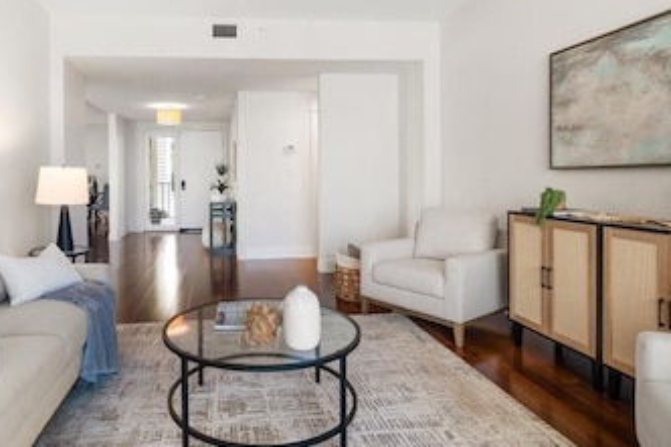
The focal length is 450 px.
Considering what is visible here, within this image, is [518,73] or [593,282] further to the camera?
[518,73]

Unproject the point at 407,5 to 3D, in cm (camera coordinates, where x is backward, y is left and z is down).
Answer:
(-404, -58, -198)

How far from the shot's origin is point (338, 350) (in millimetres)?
2013

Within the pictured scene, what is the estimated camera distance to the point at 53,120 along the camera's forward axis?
3.73m

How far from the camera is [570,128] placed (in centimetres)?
321

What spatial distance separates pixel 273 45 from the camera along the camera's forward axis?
4138 mm

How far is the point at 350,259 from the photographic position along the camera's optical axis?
4.39 m

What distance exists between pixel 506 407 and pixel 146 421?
68.7 inches

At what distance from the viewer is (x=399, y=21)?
14.7ft

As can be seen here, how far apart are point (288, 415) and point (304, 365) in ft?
1.83

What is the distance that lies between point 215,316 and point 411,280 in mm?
1616

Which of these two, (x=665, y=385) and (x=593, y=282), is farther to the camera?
(x=593, y=282)

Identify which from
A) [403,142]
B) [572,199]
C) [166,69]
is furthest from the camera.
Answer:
[403,142]

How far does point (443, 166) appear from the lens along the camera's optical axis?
4821 millimetres

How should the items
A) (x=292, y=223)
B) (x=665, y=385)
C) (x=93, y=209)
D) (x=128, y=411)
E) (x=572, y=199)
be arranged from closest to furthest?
1. (x=665, y=385)
2. (x=128, y=411)
3. (x=572, y=199)
4. (x=292, y=223)
5. (x=93, y=209)

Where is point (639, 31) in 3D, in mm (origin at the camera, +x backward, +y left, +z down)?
(-2685, -1570, -1065)

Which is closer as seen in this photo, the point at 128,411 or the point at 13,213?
the point at 128,411

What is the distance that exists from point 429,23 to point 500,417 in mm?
3601

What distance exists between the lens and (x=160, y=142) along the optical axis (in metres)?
8.93

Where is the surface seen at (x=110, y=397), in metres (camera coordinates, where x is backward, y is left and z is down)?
(-2.31, 1.20, 0.89)

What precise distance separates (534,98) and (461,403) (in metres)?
2.22

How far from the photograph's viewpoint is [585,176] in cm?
320

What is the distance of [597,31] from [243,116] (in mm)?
4057
